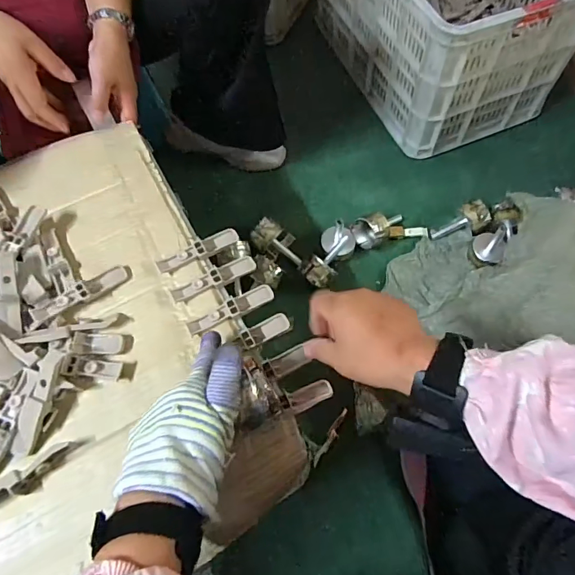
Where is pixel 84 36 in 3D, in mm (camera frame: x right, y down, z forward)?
(-287, -361, 625)

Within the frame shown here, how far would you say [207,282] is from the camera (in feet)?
1.637

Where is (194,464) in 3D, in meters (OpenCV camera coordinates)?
(-0.067, 0.128, 0.336)

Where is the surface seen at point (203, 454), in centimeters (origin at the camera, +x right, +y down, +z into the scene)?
(-6.3, 12.5, 34.7)

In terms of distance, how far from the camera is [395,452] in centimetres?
66.9

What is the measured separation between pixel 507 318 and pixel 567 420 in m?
0.439

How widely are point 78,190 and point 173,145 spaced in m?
0.384

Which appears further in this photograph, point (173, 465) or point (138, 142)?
point (138, 142)

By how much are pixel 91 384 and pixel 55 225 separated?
8.29 inches

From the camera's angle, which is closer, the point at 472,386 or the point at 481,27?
the point at 472,386

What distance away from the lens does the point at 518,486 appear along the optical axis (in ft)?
0.886

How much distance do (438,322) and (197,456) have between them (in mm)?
489

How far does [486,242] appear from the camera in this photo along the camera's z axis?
773 mm

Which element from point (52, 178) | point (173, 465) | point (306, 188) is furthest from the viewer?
point (306, 188)

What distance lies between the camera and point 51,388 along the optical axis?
0.442 m

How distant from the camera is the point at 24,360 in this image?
0.447 m

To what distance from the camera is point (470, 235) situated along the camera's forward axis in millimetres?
808

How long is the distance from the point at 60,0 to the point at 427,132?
0.639 m

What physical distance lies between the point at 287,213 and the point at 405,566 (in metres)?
0.628

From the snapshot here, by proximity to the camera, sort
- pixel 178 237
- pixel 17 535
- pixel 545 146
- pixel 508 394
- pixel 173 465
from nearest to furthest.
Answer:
pixel 508 394 → pixel 173 465 → pixel 17 535 → pixel 178 237 → pixel 545 146

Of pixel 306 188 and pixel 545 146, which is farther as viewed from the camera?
pixel 545 146

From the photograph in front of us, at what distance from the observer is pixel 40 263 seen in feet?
1.676

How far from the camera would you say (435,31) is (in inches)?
25.87
